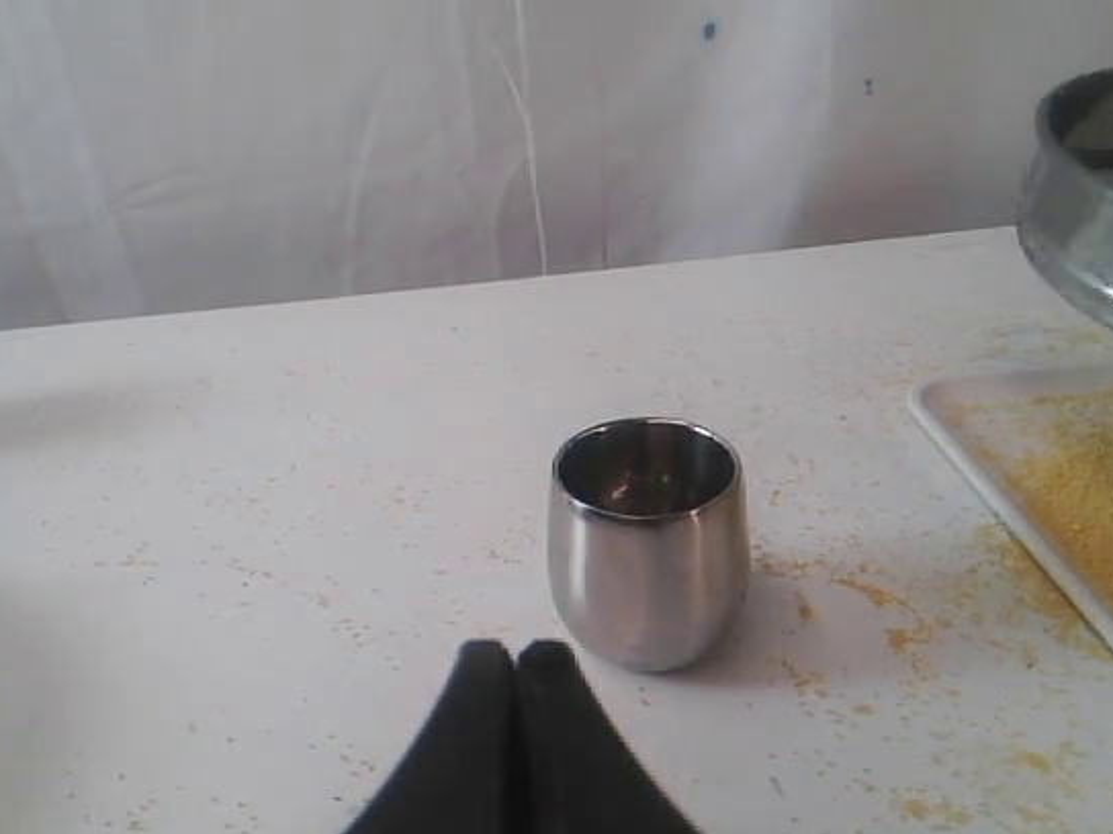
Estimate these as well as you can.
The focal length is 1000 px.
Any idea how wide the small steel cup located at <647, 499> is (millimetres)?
70 mm
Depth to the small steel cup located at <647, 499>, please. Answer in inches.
15.4 in
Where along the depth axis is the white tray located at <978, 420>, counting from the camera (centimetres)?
51.0 cm
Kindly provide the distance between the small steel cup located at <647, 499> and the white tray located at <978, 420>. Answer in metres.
0.220 m
